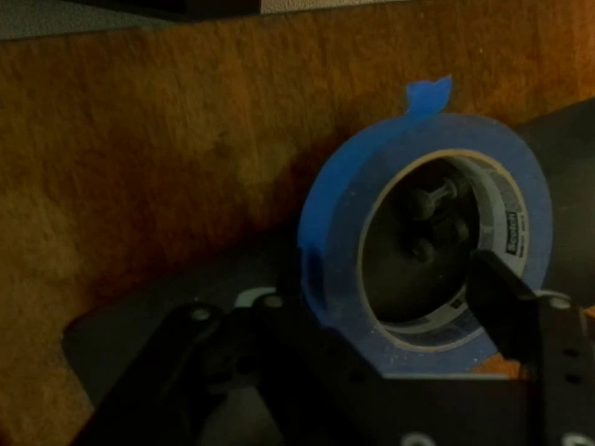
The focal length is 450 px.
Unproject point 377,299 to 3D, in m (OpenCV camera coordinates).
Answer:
(0.035, 0.033, 0.198)

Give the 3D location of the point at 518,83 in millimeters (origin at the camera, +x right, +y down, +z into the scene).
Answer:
(113, -71, 231)

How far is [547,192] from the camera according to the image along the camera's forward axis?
188 mm

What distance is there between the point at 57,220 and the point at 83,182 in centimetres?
1.6

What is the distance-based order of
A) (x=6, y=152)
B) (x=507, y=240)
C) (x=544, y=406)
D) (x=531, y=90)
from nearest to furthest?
(x=544, y=406) → (x=6, y=152) → (x=507, y=240) → (x=531, y=90)

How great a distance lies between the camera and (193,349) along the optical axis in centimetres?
10.1

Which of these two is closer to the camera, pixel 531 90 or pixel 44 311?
pixel 44 311

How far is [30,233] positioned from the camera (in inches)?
6.41

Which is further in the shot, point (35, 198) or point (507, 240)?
point (507, 240)

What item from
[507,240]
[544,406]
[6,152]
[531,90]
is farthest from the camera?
[531,90]

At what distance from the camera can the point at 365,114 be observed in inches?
8.04

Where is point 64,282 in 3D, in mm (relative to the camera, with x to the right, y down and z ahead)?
(-86, 22, 168)

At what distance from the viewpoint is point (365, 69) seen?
0.202m

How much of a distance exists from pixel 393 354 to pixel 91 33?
0.161 meters

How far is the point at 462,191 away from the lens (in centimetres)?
19.8

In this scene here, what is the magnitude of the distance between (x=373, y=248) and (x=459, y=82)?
0.095 meters

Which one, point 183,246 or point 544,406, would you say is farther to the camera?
point 183,246

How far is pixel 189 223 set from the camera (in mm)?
182

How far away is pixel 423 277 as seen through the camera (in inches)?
8.03

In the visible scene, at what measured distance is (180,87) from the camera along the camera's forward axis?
176 mm

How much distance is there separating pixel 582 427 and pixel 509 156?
0.126 metres

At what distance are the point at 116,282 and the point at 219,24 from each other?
10.8cm

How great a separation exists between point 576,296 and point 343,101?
143 millimetres
